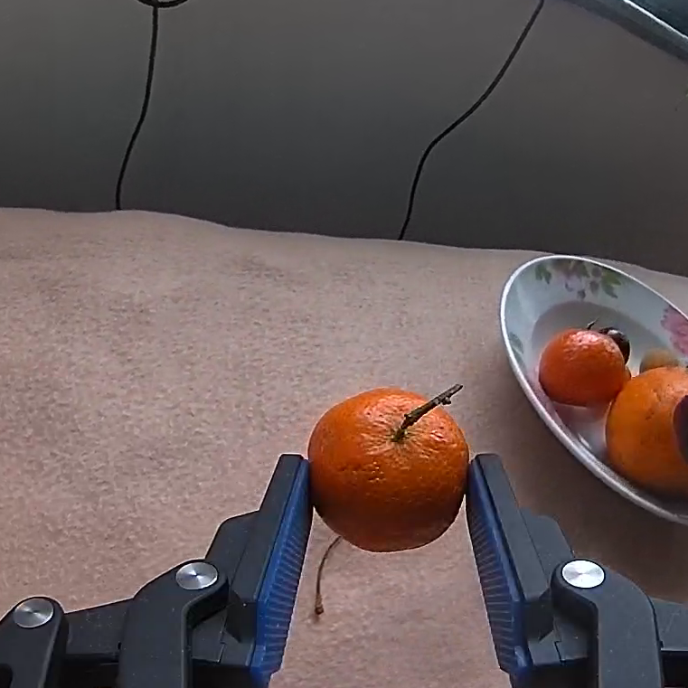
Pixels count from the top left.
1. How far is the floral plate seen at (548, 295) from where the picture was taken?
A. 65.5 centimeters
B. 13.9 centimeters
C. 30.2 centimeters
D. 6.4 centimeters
C. 30.2 centimeters
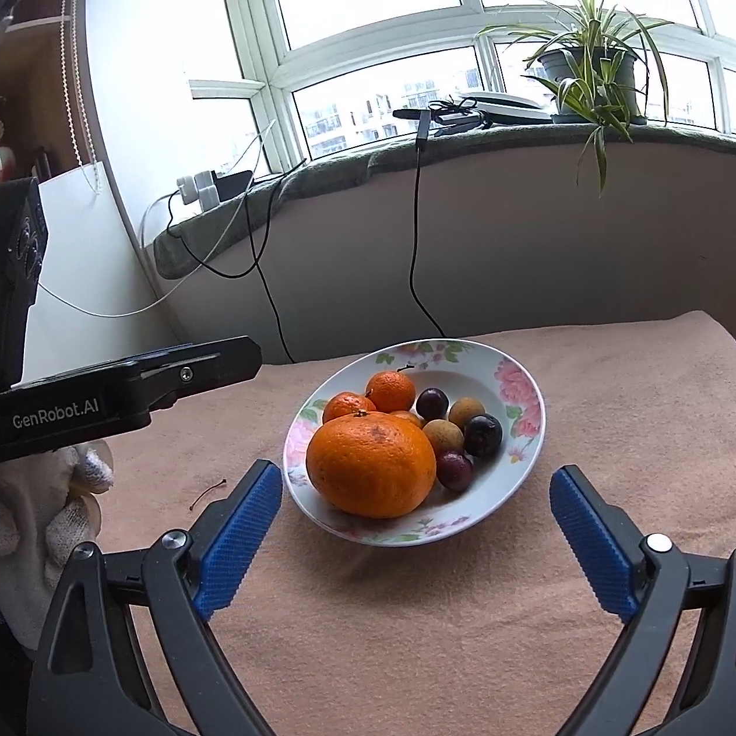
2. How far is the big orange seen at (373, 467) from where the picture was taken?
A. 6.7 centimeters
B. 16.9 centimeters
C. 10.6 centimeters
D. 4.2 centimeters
B. 16.9 centimeters
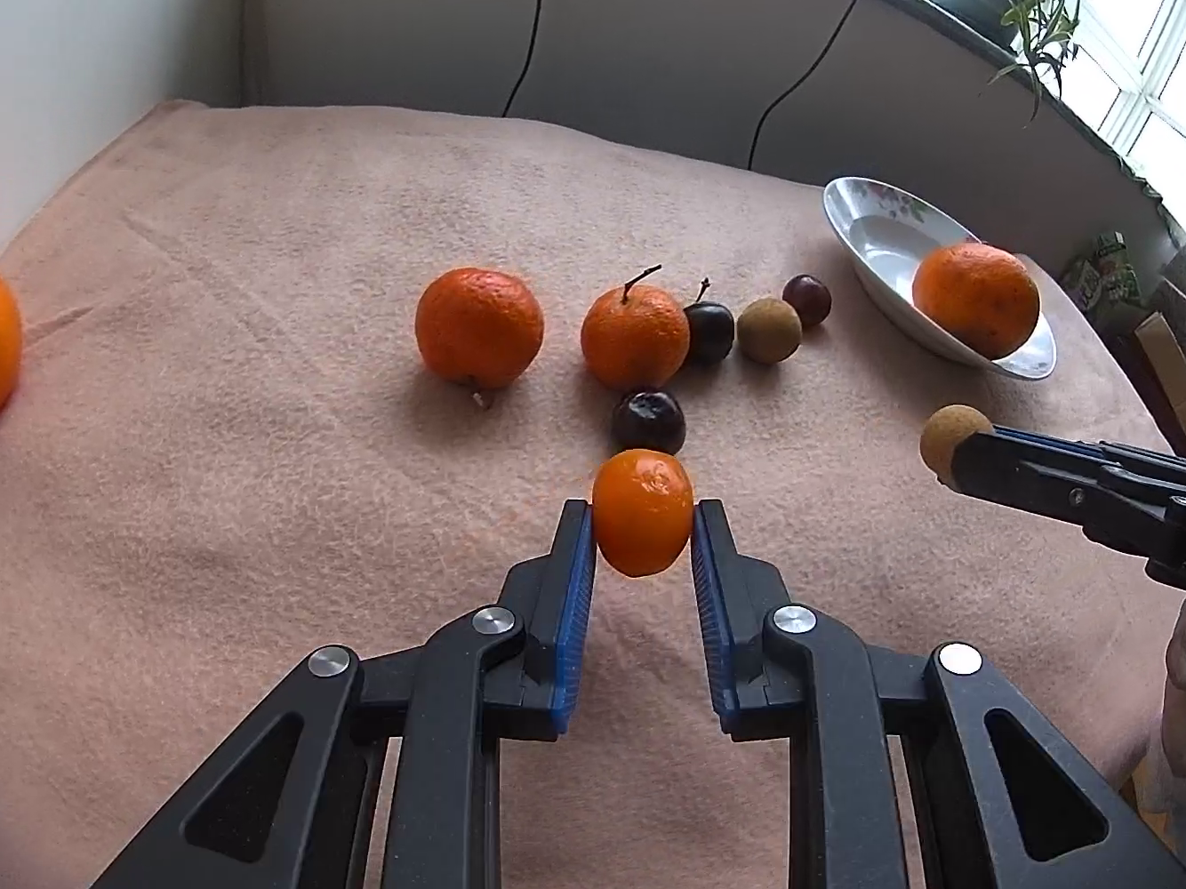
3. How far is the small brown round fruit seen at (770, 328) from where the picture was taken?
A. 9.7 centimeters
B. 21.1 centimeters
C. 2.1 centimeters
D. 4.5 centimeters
B. 21.1 centimeters
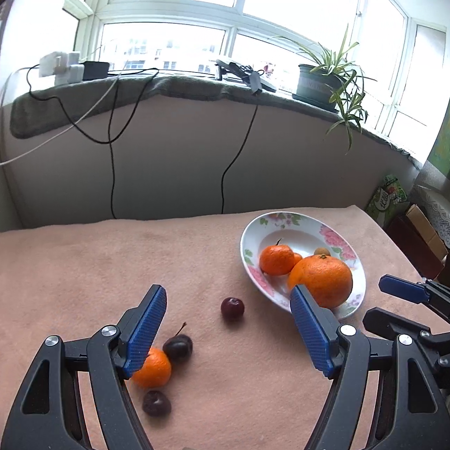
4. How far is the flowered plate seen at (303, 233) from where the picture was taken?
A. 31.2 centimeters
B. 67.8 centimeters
A. 31.2 centimeters
